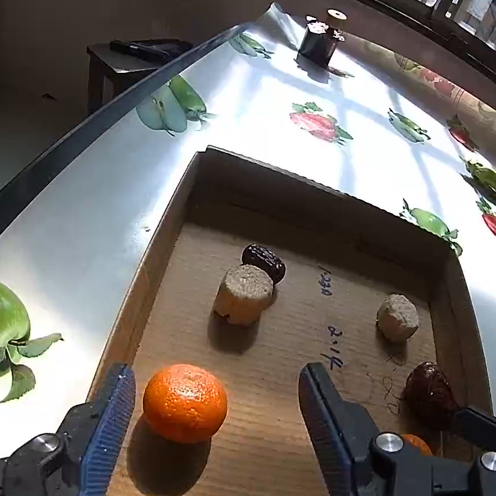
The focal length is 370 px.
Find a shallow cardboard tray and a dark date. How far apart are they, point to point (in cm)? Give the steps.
Shallow cardboard tray: at (154, 253), depth ≈ 17.8 cm
Dark date: at (264, 260), depth ≈ 20.8 cm
Offset across the image ≈ 5.8 cm
Depth offset = 20.8 - 17.8 = 3.0 cm
Total distance = sqrt(offset across the image^2 + depth offset^2) = sqrt(5.8^2 + 3.0^2) = 6.5 cm
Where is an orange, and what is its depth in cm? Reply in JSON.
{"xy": [185, 403], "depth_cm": 13.7}
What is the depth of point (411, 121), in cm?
48.0
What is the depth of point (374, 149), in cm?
37.2
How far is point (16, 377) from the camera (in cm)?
15.0
